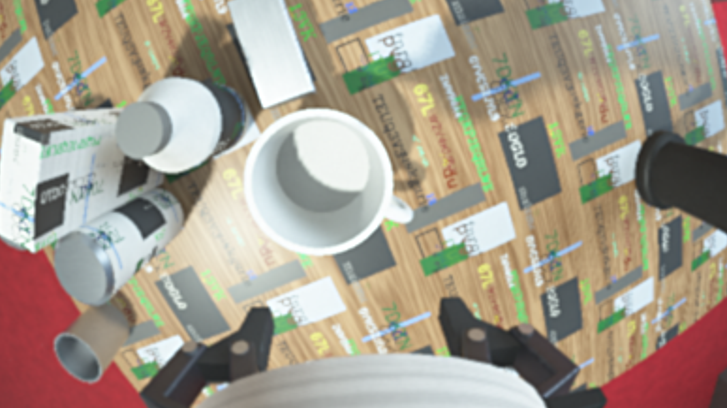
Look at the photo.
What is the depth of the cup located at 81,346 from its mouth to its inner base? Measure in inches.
about 2.7 inches
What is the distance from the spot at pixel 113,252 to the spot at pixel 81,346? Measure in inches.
about 8.9 inches
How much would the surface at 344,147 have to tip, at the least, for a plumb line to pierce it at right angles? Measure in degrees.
about 0°
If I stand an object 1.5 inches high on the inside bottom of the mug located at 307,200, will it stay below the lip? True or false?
true
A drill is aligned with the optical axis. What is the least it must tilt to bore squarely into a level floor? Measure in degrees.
about 15°
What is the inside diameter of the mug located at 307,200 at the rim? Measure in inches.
about 3.5 inches
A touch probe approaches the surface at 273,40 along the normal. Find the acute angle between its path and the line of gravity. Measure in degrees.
about 0°
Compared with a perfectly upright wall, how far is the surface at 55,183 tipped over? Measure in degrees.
about 0°
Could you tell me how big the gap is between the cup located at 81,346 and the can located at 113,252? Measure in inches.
about 4.0 inches
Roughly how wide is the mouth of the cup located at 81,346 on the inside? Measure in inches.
about 2.2 inches
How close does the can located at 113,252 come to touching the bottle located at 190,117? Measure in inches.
about 2.0 inches
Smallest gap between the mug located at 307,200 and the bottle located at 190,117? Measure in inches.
about 0.9 inches
